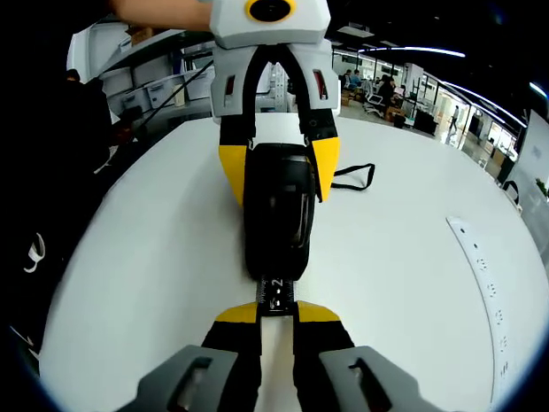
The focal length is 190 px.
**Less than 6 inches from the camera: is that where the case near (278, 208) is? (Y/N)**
Y.

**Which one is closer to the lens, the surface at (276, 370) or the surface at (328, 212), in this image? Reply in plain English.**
The surface at (276, 370) is closest.

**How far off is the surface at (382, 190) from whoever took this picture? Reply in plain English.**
I'd say 9.1 inches.

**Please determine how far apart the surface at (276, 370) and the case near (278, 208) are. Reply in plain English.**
Somewhere around 4.2 inches.

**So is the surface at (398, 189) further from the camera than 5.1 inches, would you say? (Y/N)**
Y.

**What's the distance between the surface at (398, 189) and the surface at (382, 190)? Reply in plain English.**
I get 1.4 inches.

